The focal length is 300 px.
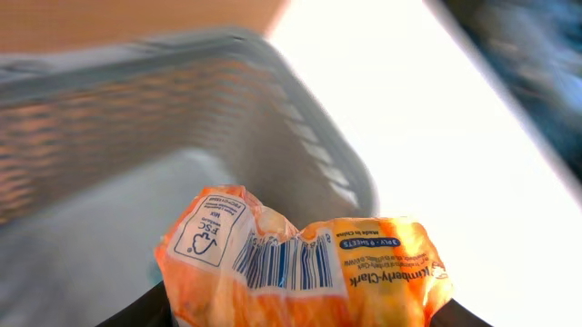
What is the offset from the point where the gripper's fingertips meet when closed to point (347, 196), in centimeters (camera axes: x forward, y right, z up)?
(28.0, 7.0, -0.8)

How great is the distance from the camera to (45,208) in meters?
0.383

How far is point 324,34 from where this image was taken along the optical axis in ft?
1.894

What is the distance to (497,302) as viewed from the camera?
0.543 metres

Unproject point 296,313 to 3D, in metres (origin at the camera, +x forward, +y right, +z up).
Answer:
(0.060, 0.001, -0.031)

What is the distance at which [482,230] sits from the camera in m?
0.517

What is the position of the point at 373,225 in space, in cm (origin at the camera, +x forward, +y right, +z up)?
(7.1, 1.9, -1.5)

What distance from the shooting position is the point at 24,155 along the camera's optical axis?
28.1 centimetres

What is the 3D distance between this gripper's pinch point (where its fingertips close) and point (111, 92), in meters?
0.287

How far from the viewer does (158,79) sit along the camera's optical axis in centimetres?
32.0

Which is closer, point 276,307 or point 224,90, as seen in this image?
point 276,307

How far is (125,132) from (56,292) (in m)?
0.221

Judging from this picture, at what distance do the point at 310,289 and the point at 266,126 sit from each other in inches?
14.52

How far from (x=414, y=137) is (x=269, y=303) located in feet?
1.747

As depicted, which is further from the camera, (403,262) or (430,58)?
(430,58)

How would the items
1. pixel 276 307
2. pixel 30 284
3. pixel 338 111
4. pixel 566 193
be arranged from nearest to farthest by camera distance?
pixel 276 307 → pixel 30 284 → pixel 566 193 → pixel 338 111

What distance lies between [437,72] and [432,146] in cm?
12.8

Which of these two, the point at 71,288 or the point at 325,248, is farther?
the point at 71,288

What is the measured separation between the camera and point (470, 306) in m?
0.582

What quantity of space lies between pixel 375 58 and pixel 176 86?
353mm

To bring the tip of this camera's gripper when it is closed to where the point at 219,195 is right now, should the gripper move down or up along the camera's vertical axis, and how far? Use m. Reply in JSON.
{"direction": "up", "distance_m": 0.026}

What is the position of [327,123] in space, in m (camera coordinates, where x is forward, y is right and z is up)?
(0.378, 0.044, 0.052)

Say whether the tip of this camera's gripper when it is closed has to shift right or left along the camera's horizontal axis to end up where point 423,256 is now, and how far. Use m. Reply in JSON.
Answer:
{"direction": "right", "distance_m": 0.030}

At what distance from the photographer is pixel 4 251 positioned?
359 mm

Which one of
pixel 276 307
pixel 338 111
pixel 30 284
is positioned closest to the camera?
pixel 276 307

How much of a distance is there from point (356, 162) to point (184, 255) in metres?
0.327

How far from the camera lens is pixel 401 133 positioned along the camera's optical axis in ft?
1.801
